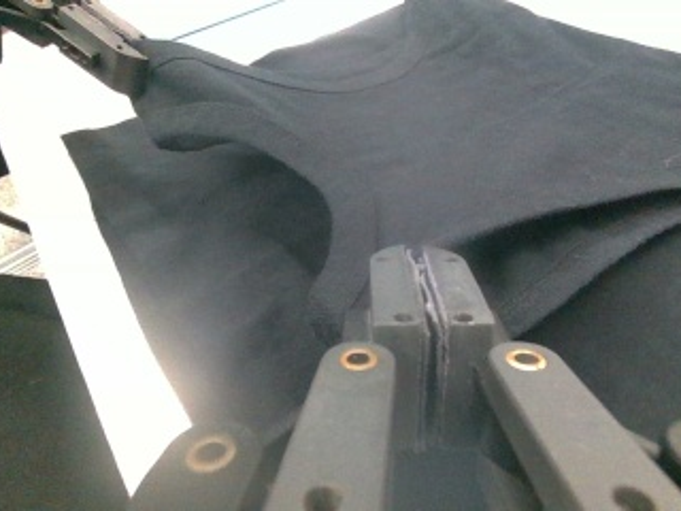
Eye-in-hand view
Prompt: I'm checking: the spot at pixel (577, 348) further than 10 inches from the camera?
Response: Nope

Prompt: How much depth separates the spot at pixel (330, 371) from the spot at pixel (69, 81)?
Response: 12.6 inches

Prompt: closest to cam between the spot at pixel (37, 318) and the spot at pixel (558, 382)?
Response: The spot at pixel (558, 382)

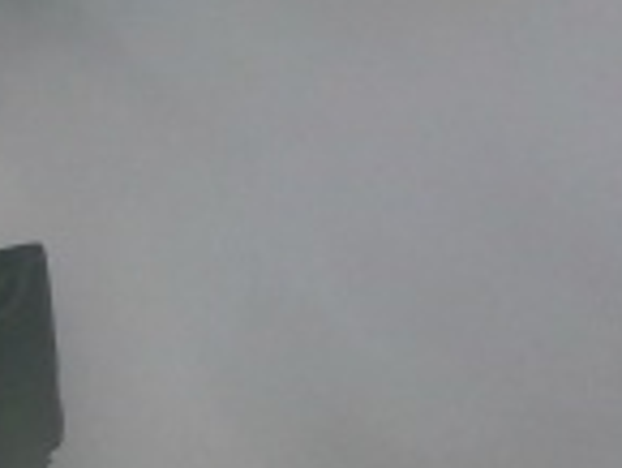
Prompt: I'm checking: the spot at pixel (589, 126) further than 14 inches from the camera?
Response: Nope

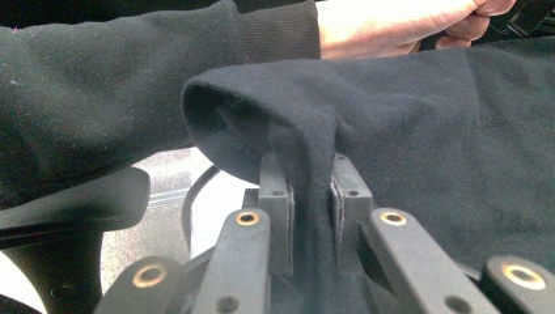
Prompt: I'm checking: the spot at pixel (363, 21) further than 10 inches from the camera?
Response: Nope

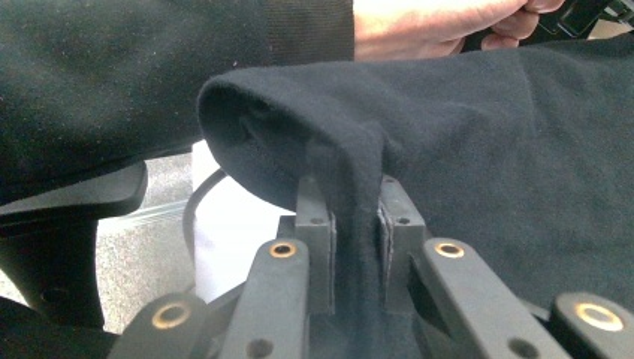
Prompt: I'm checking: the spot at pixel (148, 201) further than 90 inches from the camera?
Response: Nope

